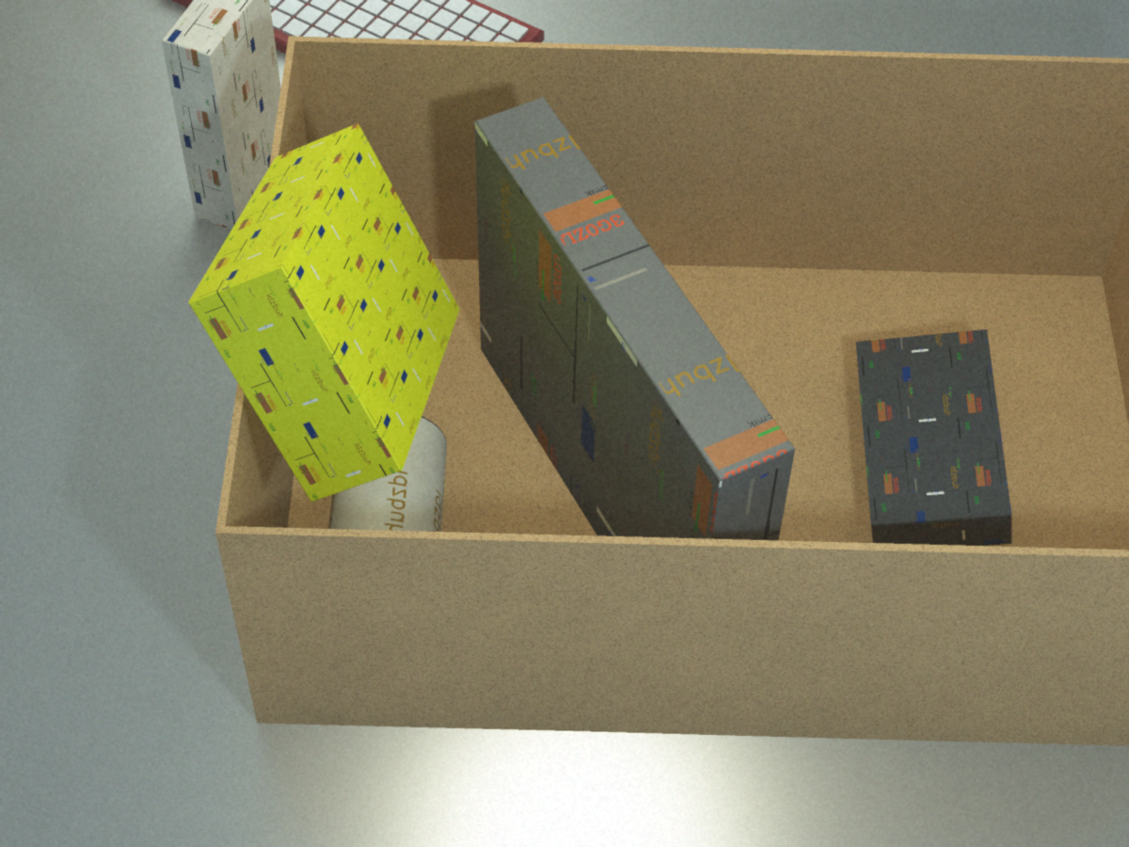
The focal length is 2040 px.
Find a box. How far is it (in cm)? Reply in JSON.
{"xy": [933, 440], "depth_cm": 138.8}
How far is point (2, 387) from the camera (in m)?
1.462
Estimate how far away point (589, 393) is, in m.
1.290
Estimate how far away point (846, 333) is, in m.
1.501
